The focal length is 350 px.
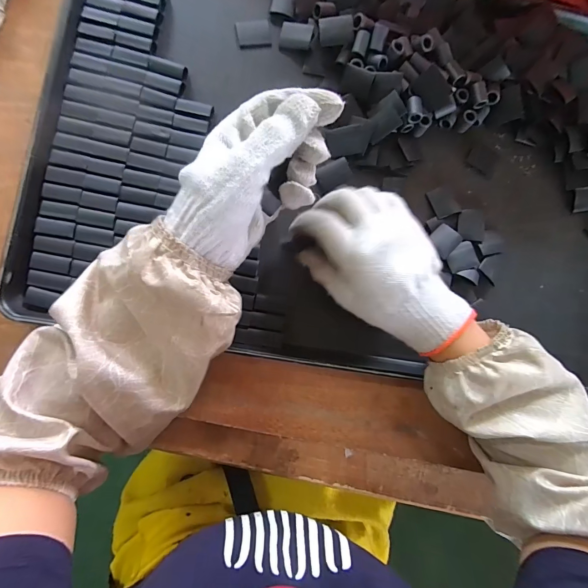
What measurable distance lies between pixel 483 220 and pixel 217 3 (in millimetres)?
341

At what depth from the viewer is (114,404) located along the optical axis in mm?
234

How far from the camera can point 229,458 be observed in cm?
32.7

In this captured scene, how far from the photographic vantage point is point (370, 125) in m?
0.324

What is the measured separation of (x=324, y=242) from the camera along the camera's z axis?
0.875 feet

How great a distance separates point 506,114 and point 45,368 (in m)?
0.470

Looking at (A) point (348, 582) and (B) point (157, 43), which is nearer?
(A) point (348, 582)

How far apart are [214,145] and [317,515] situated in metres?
0.378

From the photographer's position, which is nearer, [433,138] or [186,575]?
[186,575]

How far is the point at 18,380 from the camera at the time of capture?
23.4cm

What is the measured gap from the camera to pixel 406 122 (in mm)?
332

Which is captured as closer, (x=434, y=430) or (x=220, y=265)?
(x=220, y=265)

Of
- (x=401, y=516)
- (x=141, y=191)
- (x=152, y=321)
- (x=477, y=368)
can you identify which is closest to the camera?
(x=152, y=321)

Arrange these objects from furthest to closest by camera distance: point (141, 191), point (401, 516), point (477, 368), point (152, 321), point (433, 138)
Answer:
point (401, 516) → point (433, 138) → point (141, 191) → point (477, 368) → point (152, 321)

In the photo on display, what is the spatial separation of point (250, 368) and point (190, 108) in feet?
0.818

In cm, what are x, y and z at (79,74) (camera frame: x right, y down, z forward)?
(-19.2, -19.6, 30.9)

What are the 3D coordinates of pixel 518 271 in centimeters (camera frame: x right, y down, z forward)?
(22.6, -2.2, 34.8)

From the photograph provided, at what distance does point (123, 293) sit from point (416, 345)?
217 mm

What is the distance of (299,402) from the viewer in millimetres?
325

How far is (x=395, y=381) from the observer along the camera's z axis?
0.331 m

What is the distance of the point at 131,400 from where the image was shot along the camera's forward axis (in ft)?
0.773

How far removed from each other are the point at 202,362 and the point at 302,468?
0.563ft

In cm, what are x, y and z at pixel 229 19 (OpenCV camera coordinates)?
(-6.3, -27.0, 34.0)
